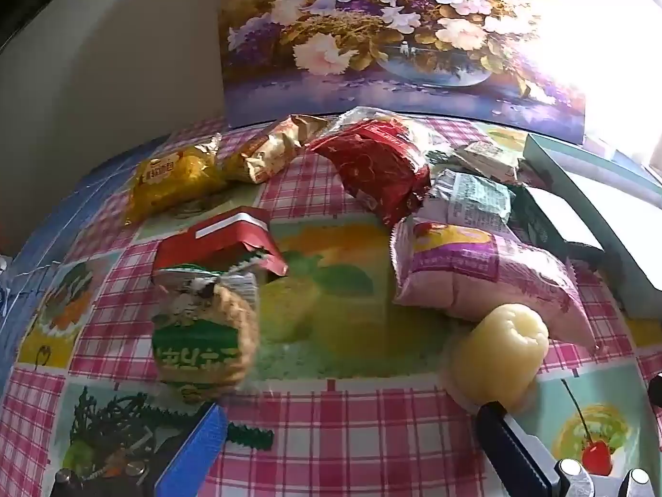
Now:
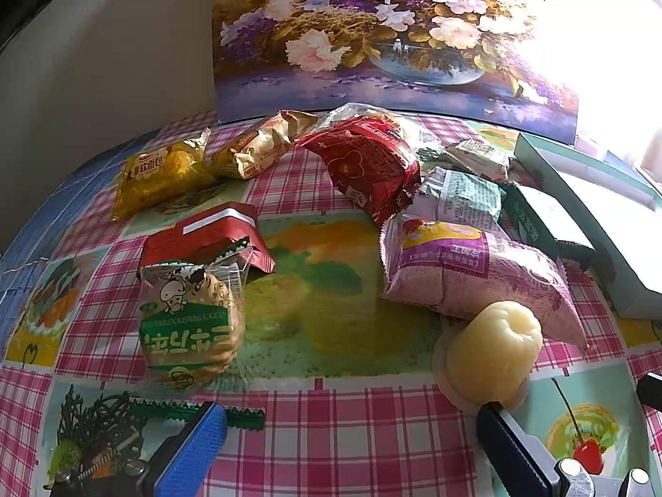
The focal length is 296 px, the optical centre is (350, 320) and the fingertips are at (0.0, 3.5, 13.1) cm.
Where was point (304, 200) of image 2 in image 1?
[315, 204]
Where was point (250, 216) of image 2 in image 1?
[262, 220]
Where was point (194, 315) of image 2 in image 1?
[205, 333]
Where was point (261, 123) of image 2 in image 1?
[271, 127]
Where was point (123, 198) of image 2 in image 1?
[135, 202]
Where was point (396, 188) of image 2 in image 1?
[407, 191]
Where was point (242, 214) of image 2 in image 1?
[254, 218]
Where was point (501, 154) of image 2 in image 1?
[510, 156]
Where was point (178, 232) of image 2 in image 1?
[191, 236]
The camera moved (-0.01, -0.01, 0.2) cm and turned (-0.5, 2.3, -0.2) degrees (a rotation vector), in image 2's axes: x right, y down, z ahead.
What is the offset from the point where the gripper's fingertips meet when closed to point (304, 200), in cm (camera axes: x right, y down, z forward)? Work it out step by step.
In image 1: (315, 204)
Lens distortion: small
Corrected for the turn = (315, 204) rotated by (0.5, -2.3, 0.2) degrees = (303, 200)
Disparity in x = 303 − 304 = -1 px, too small to triangulate
Depth ≈ 19.9 cm
Right of the camera ≈ -3.3 cm
Down from the camera ≈ -8.6 cm
From the fingertips = (right, down, depth) − fingertips = (-3.3, -8.6, 19.9) − (0.0, 3.5, 13.1) = (-3.3, -12.1, 6.8) cm
Is that point where the fingertips would close? no
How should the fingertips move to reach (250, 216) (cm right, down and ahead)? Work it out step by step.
In image 1: (262, 220)
Lens distortion: small
Corrected for the turn = (262, 220) rotated by (0.5, -2.3, 0.2) degrees = (249, 215)
Disparity in x = 249 − 250 = -1 px, too small to triangulate
Depth ≈ 16.8 cm
Right of the camera ≈ -6.2 cm
Down from the camera ≈ -6.4 cm
From the fingertips = (right, down, depth) − fingertips = (-6.2, -6.4, 16.8) − (0.0, 3.5, 13.1) = (-6.2, -9.9, 3.7) cm
Is that point where the fingertips would close? no
